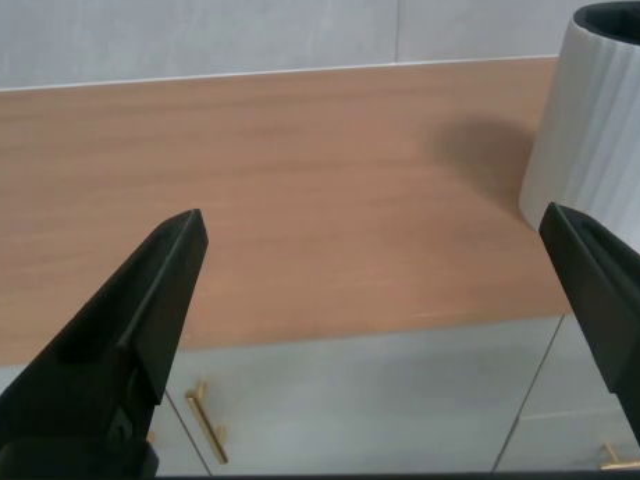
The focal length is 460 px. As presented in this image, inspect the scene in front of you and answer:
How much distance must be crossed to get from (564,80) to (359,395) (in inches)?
13.28

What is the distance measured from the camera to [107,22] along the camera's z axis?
745 mm

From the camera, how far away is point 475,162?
0.544 m

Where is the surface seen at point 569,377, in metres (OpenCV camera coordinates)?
(0.266, 0.146, 0.461)

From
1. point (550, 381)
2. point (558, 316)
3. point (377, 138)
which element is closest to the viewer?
point (558, 316)

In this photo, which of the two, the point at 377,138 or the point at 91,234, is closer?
the point at 91,234

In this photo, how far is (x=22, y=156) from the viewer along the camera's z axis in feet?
2.053

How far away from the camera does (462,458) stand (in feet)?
1.994

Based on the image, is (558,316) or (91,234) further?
(91,234)

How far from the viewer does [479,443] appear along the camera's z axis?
1.882 feet

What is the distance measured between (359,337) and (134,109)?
556mm

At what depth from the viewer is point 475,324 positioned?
1.202 feet

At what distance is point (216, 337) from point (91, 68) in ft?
2.102

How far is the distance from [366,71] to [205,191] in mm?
410

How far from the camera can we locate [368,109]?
66.9cm

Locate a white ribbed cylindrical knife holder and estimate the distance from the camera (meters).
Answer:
[635,125], 0.314 meters

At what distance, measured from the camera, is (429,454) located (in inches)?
22.87

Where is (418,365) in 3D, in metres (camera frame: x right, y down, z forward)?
(0.091, 0.116, 0.411)

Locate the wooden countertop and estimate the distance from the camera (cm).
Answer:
[246,195], 52.1 cm
